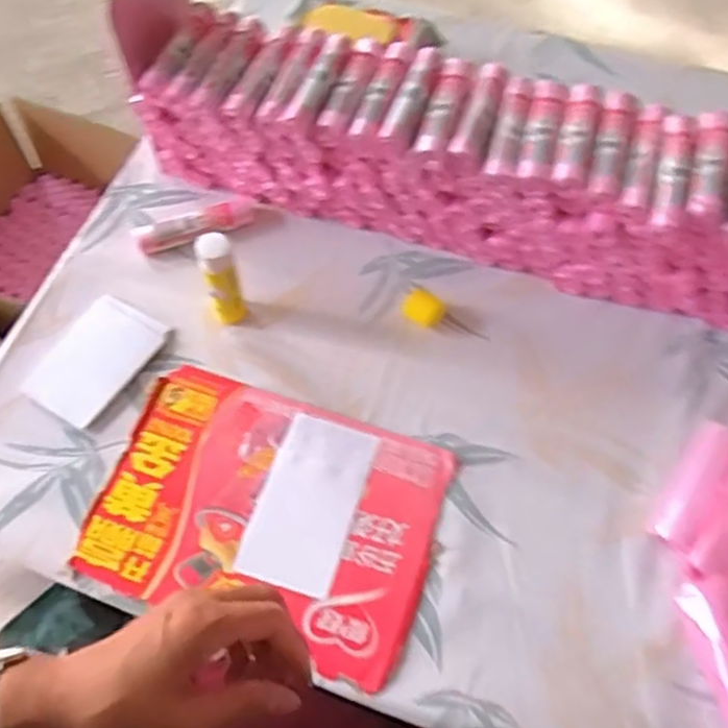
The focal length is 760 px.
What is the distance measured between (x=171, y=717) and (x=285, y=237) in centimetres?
50.7

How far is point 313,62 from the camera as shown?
718 millimetres

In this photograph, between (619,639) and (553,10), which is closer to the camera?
(619,639)

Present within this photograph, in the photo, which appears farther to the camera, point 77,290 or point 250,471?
point 77,290

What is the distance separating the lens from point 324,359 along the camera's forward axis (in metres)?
0.72

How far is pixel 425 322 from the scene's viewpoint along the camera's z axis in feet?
2.37

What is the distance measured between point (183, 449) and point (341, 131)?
0.32 m

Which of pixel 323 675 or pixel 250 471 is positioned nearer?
pixel 323 675

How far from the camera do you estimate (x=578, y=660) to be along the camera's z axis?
576 mm

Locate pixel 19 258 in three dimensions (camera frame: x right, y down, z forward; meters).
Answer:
(-0.511, -0.157, 1.132)

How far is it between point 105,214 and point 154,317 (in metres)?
0.15

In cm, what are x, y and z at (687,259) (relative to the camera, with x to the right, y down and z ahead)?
(28.2, -9.1, 66.4)

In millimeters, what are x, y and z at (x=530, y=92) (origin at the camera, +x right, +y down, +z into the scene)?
(150, -245, 688)

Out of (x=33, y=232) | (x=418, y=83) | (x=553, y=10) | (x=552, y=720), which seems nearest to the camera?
(x=552, y=720)

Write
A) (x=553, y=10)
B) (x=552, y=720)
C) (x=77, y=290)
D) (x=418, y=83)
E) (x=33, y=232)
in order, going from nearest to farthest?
(x=552, y=720), (x=418, y=83), (x=77, y=290), (x=33, y=232), (x=553, y=10)

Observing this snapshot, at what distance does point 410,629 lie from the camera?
23.36 inches

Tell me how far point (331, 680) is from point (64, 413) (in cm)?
34.1

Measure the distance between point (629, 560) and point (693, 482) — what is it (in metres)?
0.09

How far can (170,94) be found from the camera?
714 millimetres

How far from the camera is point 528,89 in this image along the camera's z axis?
2.261 feet

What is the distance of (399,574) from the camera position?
24.17 inches

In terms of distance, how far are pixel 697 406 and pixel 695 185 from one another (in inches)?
7.63

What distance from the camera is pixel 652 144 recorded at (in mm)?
658
